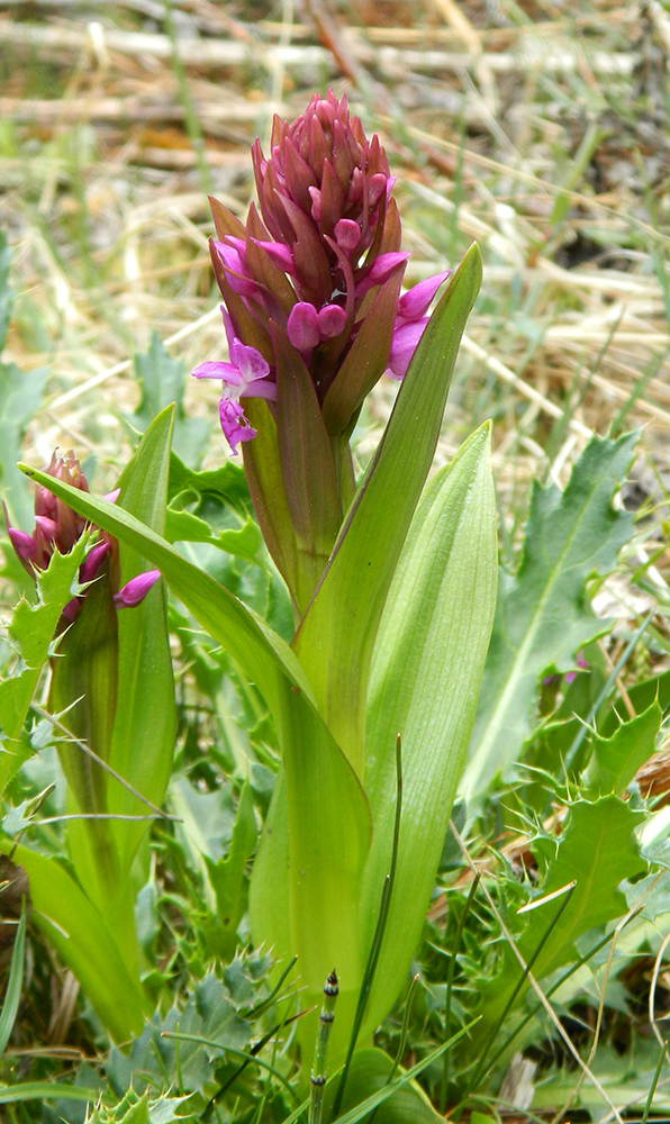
Question: Distance between the dactylorhiza euxina specimen seen at (344, 553) and the spot at pixel (408, 924) please
Give it in cm. Leave out the unit.
Answer: 7.8

Question: Answer this for the image: the spot at pixel (342, 262) closer to the camera than the spot at pixel (434, 652)? Reply YES or NO.
Answer: YES

Question: Estimate depth: the dactylorhiza euxina specimen seen at (344, 553). Give it in cm. Leave out the unit.
Answer: 25.0

Question: At what distance from the camera does the spot at pixel (335, 925) appear? Give it in cm. Leave out the unit.
Answer: 27.4

Question: Range to the spot at pixel (408, 924)? Give it in cm. Leave out the unit.
Answer: 27.6

Question: How far do you reckon the spot at pixel (335, 925) is from the spot at pixel (434, 652)? Give it in cm. Leave out the unit.
Answer: 5.7

